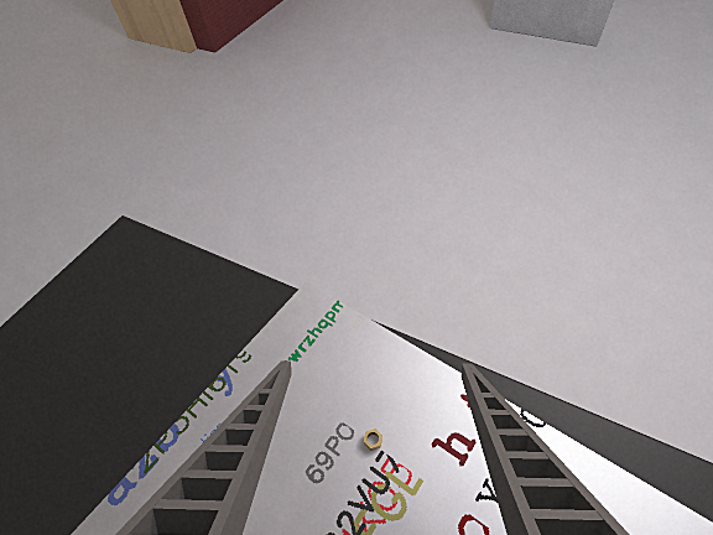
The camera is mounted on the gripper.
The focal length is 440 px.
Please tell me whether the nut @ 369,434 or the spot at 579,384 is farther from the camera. spot at 579,384
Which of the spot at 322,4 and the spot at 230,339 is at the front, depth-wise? spot at 230,339
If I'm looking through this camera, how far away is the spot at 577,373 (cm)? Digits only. 94.5
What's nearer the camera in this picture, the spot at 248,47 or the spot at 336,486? spot at 336,486
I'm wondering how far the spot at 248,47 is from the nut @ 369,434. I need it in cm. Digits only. 200.9
